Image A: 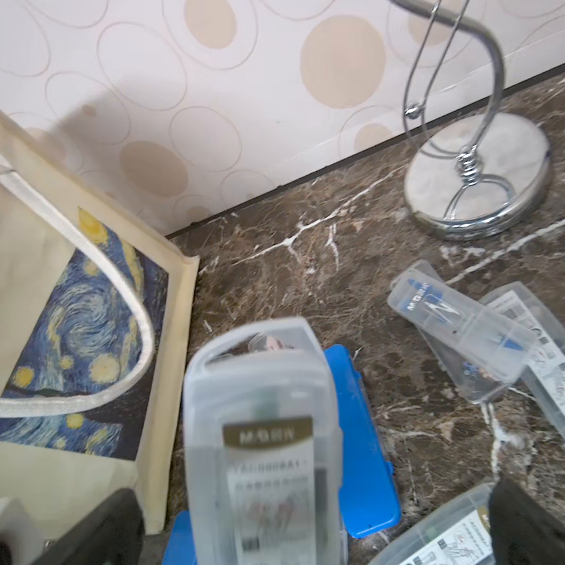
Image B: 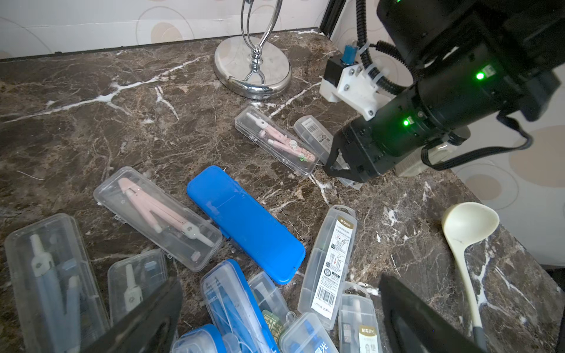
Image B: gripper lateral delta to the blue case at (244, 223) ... 4 centimeters to the left
